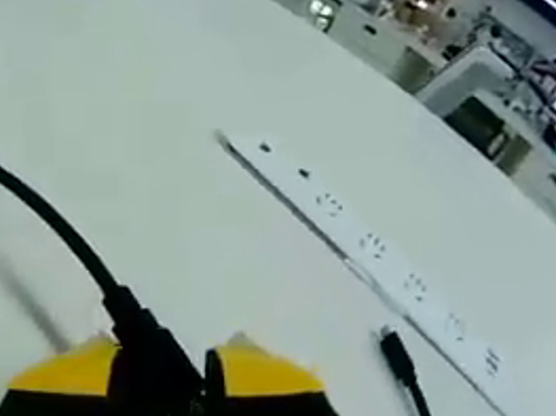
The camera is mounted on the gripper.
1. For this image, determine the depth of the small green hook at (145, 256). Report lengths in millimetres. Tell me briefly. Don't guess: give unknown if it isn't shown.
unknown
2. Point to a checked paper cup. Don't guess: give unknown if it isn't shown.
unknown
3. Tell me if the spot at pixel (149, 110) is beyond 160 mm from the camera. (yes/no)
Yes
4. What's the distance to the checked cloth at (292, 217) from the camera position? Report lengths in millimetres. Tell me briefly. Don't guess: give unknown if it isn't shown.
unknown
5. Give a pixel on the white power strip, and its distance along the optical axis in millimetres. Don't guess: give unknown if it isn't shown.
(358, 250), 295 mm
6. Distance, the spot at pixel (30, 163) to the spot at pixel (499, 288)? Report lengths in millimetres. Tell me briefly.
It's about 395 mm.
